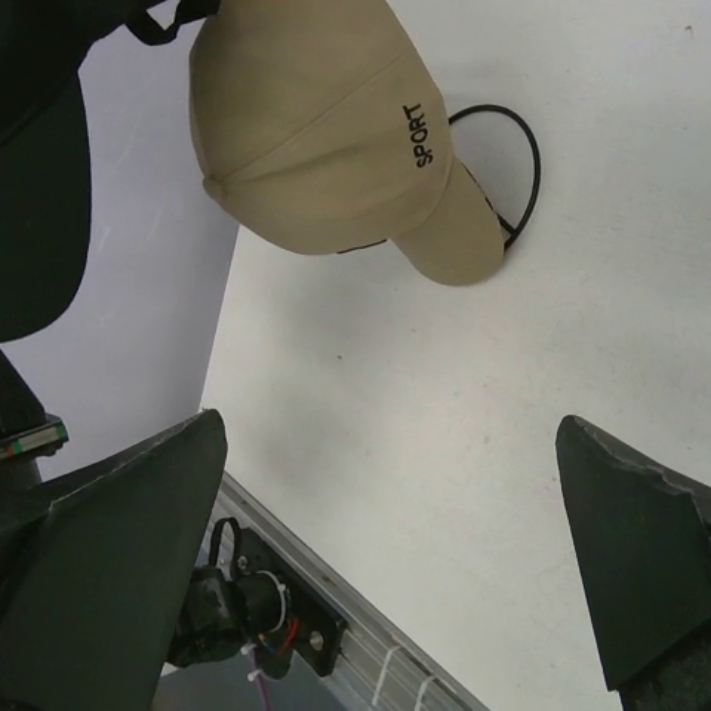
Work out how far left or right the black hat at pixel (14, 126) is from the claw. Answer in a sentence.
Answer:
To line the gripper up with the black hat at pixel (14, 126), it needs to move 16.4 cm to the left.
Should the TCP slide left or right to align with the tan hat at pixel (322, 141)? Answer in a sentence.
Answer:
The side of the gripper that the tan hat at pixel (322, 141) is on is the left.
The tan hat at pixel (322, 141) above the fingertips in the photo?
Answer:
Yes.
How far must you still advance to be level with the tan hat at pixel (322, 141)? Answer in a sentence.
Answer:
Only counting the approach direction, the tan hat at pixel (322, 141) is forward of the fingertip plane by 22.2 cm.
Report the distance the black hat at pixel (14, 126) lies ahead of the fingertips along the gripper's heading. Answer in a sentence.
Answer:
Looking down the gripper's axis, the fingertips are behind the black hat at pixel (14, 126) by 14.9 cm.
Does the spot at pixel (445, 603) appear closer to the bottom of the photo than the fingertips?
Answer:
Yes.
